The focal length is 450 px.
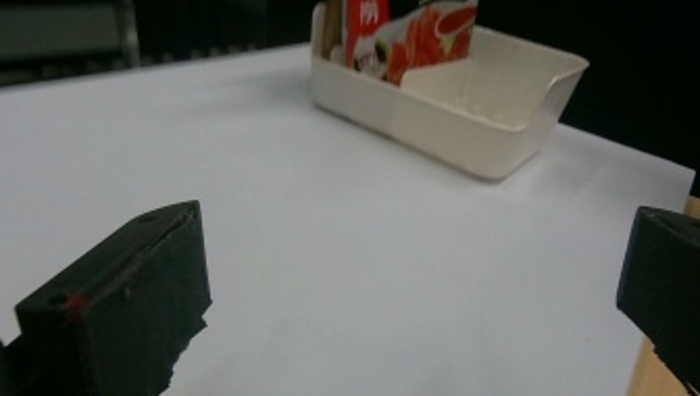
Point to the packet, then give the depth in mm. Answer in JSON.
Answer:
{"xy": [409, 11], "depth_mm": 399}

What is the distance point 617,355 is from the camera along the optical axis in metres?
0.231

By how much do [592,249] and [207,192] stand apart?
0.272 m

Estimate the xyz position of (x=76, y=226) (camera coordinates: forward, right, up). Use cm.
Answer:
(26.5, -15.7, -1.6)

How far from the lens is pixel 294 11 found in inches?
57.01

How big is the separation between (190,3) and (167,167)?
2.338 metres

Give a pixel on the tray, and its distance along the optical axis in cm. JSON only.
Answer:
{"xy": [451, 115], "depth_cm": 36.1}

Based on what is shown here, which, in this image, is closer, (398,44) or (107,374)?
(107,374)

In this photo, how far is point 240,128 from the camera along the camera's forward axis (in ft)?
1.321

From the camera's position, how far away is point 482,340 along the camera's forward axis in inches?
9.01

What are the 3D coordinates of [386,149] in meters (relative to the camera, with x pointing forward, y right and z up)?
(0.404, 0.033, 0.043)

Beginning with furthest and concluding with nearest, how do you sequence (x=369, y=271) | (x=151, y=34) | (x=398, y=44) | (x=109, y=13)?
1. (x=151, y=34)
2. (x=109, y=13)
3. (x=398, y=44)
4. (x=369, y=271)

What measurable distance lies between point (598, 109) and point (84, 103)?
1.868ft

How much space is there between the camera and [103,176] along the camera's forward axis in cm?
31.0

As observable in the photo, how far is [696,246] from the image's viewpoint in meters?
0.072

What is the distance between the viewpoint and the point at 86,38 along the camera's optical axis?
163.7 centimetres

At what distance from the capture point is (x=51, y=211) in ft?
0.896

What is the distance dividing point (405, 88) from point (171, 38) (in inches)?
90.56

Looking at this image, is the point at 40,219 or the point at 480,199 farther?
the point at 480,199
